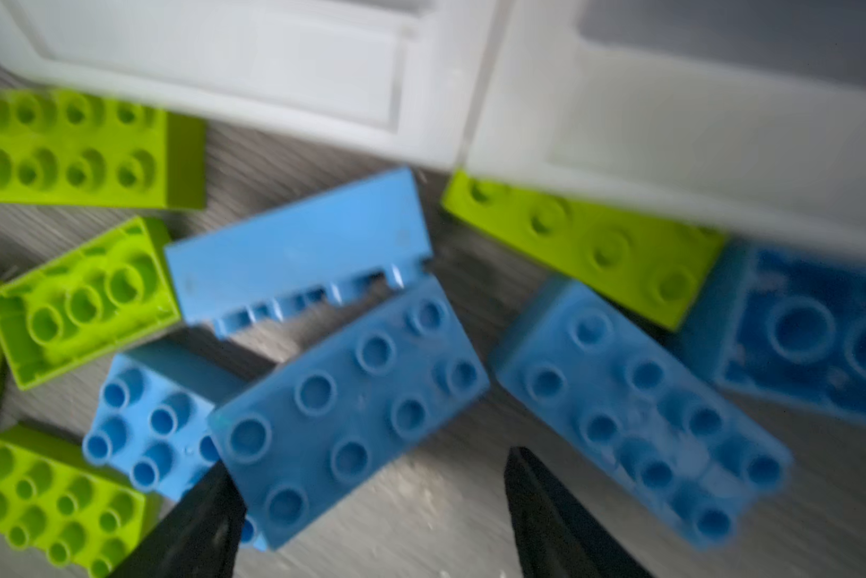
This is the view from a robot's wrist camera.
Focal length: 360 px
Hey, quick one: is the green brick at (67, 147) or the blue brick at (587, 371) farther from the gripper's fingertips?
The green brick.

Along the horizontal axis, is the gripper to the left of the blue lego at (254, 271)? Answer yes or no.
No.

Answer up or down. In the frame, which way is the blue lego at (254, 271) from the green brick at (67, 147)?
Down.

